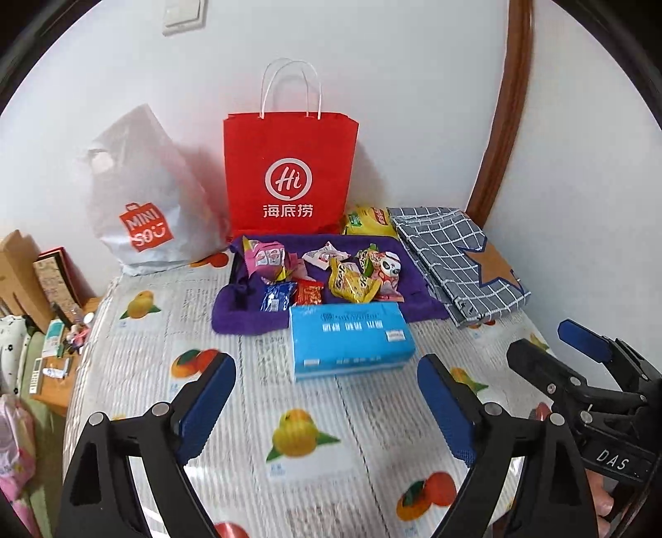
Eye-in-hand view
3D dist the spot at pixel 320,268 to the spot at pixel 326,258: 1 in
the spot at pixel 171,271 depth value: 17 in
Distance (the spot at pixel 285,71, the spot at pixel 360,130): 8 in
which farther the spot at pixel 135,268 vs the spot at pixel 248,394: the spot at pixel 135,268
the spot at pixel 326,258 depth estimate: 19 in
